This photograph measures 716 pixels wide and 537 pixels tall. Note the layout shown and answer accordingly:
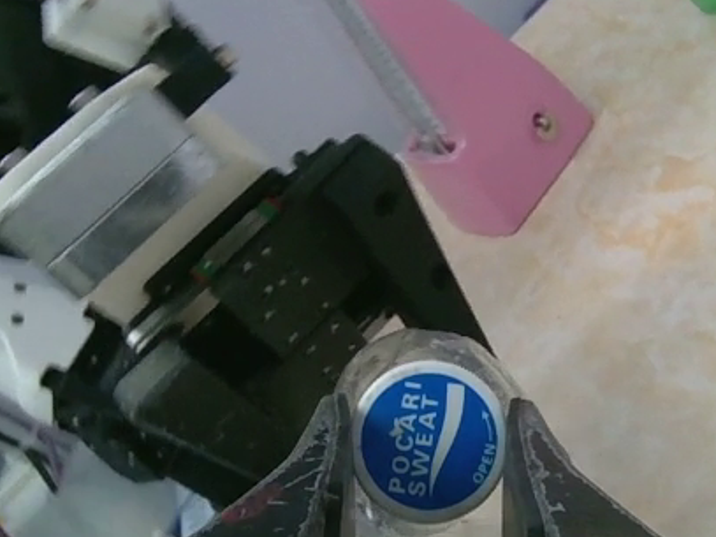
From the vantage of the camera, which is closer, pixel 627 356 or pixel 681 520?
pixel 681 520

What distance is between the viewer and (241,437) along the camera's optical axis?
21.7cm

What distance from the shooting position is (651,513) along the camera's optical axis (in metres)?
0.298

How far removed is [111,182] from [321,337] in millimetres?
102

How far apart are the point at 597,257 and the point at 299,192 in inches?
10.27

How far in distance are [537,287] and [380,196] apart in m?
0.254

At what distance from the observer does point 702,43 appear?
1.575ft

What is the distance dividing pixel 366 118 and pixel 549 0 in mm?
206

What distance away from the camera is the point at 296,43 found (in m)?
0.729

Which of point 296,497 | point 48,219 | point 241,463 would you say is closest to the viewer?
point 296,497

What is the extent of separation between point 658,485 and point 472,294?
0.207 meters

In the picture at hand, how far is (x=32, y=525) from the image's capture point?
0.781 metres

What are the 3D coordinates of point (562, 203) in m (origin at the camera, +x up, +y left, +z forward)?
(0.042, -0.132, 0.481)

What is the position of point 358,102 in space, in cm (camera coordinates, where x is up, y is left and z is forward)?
(16.1, -0.3, 76.3)

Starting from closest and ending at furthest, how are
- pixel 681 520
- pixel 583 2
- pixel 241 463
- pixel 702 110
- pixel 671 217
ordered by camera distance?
1. pixel 241 463
2. pixel 681 520
3. pixel 671 217
4. pixel 702 110
5. pixel 583 2

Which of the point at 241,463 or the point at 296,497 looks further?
the point at 241,463

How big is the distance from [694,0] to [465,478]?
467 millimetres

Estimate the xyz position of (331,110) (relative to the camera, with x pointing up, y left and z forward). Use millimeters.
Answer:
(153, 23, 759)

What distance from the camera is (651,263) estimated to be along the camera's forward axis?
389 mm

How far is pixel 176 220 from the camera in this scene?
20.4 cm

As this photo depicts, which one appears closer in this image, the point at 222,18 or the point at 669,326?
the point at 669,326

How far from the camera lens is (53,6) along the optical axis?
6.39 inches

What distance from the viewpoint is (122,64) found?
170 millimetres
